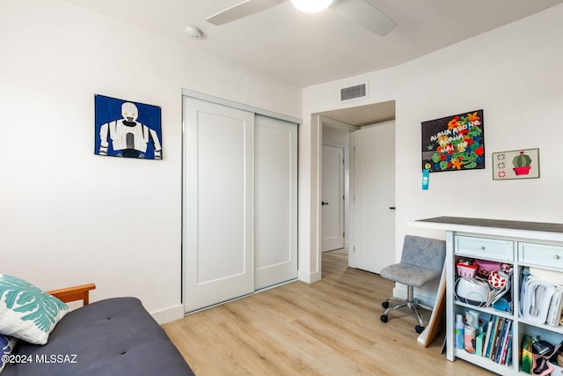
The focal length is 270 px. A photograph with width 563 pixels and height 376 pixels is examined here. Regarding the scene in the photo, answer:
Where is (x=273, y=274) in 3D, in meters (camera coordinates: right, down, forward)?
(-0.10, 1.07, 3.34)

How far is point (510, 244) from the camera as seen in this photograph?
1702 millimetres

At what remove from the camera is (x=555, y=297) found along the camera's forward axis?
153 cm

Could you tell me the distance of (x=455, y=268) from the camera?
196cm

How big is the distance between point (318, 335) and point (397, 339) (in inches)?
24.8

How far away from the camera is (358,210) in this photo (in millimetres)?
4051

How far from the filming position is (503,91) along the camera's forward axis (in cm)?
221

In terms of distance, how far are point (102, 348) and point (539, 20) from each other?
3.48 metres

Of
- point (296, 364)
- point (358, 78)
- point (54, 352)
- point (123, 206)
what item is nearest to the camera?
point (54, 352)

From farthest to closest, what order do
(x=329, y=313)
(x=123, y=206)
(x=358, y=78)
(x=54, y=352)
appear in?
(x=358, y=78) > (x=329, y=313) > (x=123, y=206) > (x=54, y=352)

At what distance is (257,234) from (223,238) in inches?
19.0

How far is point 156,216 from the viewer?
236 cm

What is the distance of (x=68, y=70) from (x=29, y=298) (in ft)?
5.16

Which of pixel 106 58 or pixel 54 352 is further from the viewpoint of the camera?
pixel 106 58

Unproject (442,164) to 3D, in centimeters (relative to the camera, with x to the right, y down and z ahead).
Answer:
(153, -23, 254)

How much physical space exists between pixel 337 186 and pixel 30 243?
15.2 feet

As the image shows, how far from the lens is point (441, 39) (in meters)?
2.36

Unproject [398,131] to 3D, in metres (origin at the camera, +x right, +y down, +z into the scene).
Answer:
(1.26, -0.61, 2.89)

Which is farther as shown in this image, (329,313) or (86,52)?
(329,313)

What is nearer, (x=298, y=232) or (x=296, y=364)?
(x=296, y=364)

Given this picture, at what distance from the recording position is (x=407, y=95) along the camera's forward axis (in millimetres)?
2799

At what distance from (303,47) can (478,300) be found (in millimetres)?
2449

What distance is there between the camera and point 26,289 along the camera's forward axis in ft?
4.40
